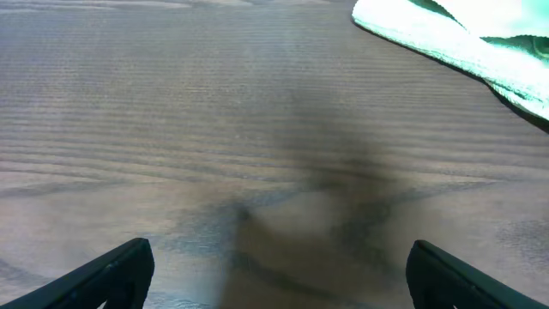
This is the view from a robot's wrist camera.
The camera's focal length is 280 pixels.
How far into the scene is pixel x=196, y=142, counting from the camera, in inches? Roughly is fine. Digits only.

8

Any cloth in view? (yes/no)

Yes

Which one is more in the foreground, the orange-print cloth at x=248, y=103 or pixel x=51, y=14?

No orange-print cloth in this image

